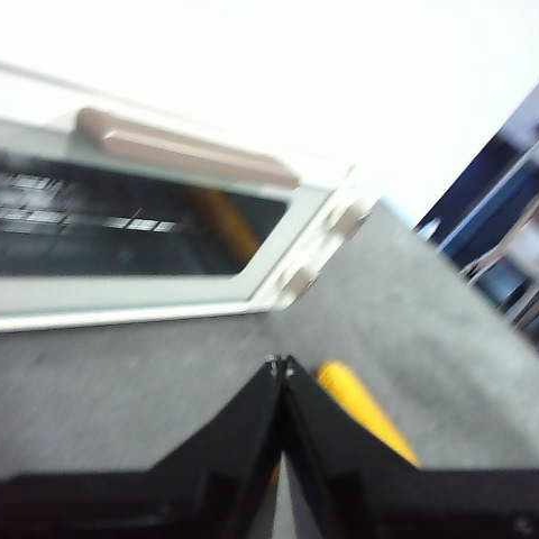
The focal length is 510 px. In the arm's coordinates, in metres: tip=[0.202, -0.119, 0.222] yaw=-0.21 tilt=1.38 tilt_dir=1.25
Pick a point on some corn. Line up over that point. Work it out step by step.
Corn: at (363, 409)
Going straight down, the gripper lands: below the picture
Gap right in the picture ≈ 0.192 m
Gap up in the picture ≈ 0.221 m
Picture right, in the arm's axes = (cos(yaw), sin(yaw)) = (cos(-0.21), sin(-0.21)) = (0.978, -0.208)
Picture up, in the arm's axes = (-sin(yaw), cos(yaw)) = (0.208, 0.978)
Move = gap right · picture right + gap up · picture up = 0.192 · (0.978, -0.208) + 0.221 · (0.208, 0.978) = (0.234, 0.176) m
Target = tip + move = (0.202, -0.119) + (0.234, 0.176) = (0.436, 0.057) m
Distance to move = √(0.234² + 0.176²) = 0.293 m
Lined up before moving (within 0.02 m)? 0.293 ≥ 0.02, so no
